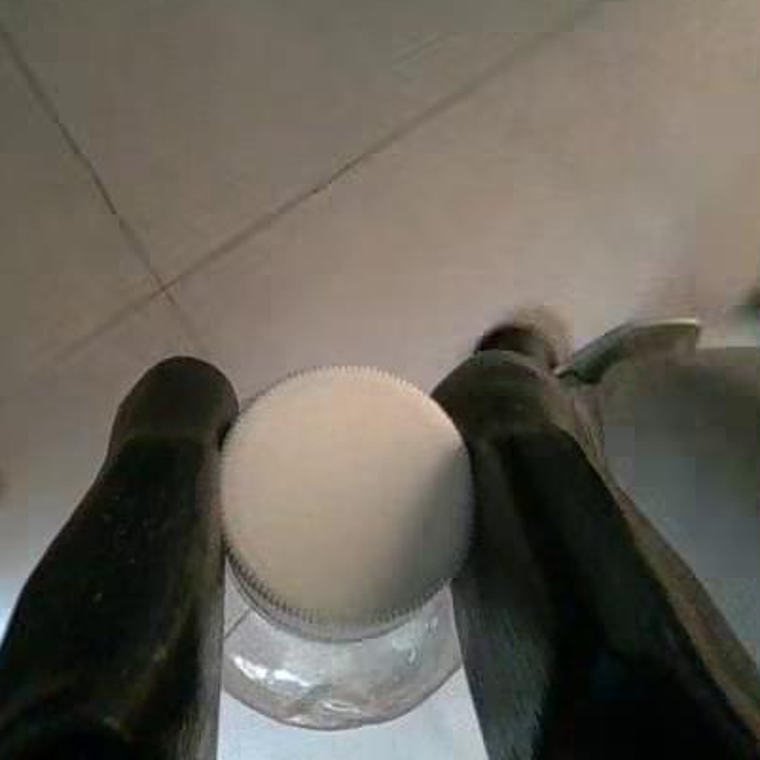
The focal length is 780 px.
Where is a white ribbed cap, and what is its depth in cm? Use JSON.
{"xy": [343, 465], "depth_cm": 8.2}
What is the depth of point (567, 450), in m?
0.075
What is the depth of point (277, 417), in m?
0.084
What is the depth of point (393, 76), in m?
0.589
